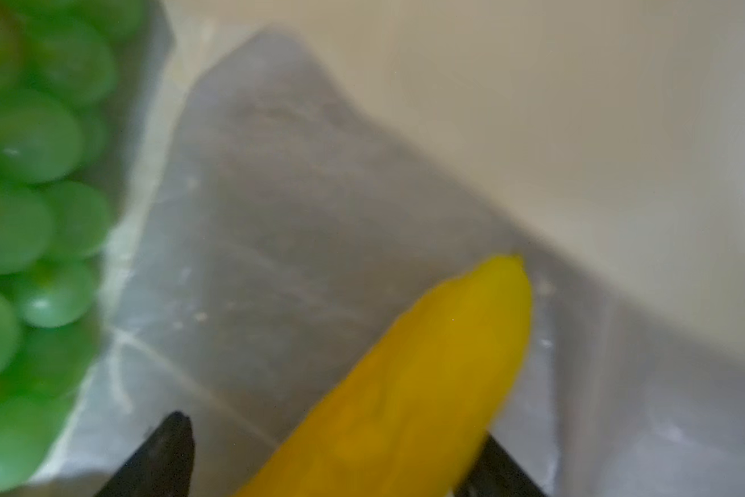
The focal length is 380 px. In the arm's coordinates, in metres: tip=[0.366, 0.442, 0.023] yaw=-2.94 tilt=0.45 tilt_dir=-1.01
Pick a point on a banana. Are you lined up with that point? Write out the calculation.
Banana: pixel (420, 390)
Going straight down, the gripper lands at: (318, 430)
Offset right in the picture ~ 0.023 m
Offset up in the picture ~ 0.019 m
Picture right, in the arm's axes = (cos(yaw), sin(yaw)) = (cos(-2.94), sin(-2.94)) = (-0.980, -0.200)
Picture up, in the arm's axes = (-sin(yaw), cos(yaw)) = (0.200, -0.980)
Move = offset right * picture right + offset up * picture up = 0.023 * (-0.980, -0.200) + 0.019 * (0.200, -0.980) = (-0.019, -0.023) m
New position = tip + move = (0.366, 0.442) + (-0.019, -0.023) = (0.347, 0.419) m
Length of the move = sqrt((-0.019)**2 + (-0.023)**2) = 0.030 m
Lined up (within 0.02 m)? 0.030 >= 0.02, so no
